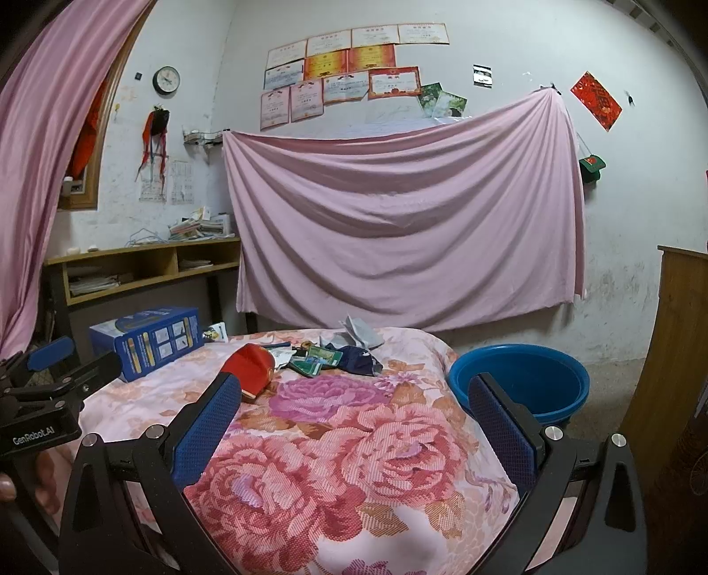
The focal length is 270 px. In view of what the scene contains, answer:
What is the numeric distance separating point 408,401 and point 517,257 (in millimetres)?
1076

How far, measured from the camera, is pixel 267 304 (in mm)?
1381

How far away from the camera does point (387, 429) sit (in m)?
0.23

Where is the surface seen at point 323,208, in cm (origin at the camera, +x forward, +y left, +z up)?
(125.5, 13.3, 41.6)

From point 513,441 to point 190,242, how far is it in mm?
1237

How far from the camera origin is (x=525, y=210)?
1012 millimetres

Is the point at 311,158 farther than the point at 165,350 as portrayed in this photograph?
Yes

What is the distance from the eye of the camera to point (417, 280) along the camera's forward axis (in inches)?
47.72

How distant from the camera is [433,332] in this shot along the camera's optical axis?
1.30 meters

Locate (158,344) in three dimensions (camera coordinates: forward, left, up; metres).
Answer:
(0.352, 0.308, -0.079)

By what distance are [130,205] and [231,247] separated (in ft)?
2.03

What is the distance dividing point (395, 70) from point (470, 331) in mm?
1429

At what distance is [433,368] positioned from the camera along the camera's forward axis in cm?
37.4

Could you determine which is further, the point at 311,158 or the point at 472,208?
the point at 311,158

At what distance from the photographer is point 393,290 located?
1.24 m

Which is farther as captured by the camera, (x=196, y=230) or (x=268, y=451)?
(x=196, y=230)

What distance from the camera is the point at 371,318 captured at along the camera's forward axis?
1267 mm
